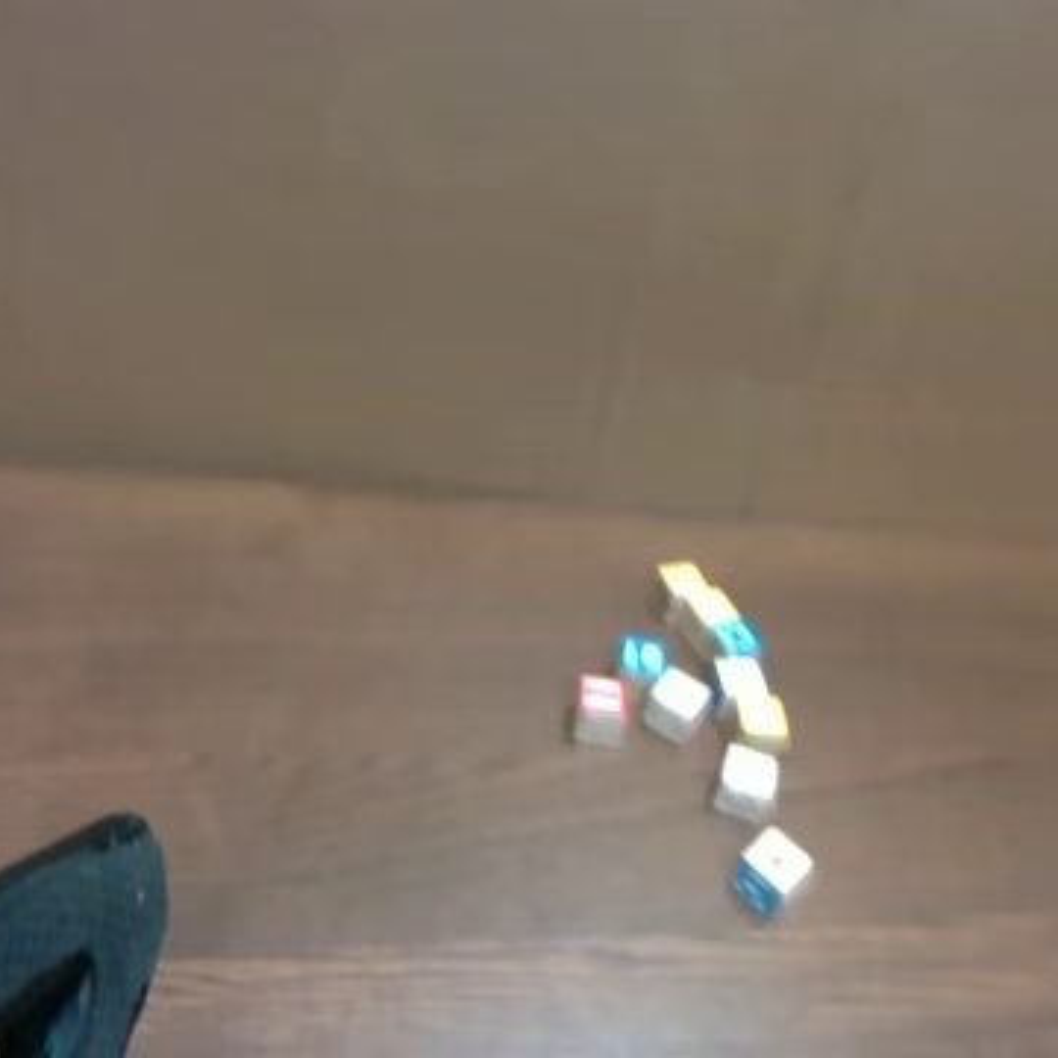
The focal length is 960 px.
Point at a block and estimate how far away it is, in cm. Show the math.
Location: (777, 865)
Edge pixels: (743, 904), (795, 843)
Size in pixels = sqrt((795 - 743)**2 + (904 - 843)**2) = 80 px
Actual size ~ 4.5 cm
Distance = focal length * actual size / size in pixels = 960 * 4.5 / 80 = 54.0 cm
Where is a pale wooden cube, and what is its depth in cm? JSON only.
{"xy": [680, 692], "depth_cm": 61.4}
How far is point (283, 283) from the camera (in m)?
0.64
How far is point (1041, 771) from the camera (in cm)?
67.4
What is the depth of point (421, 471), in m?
0.76
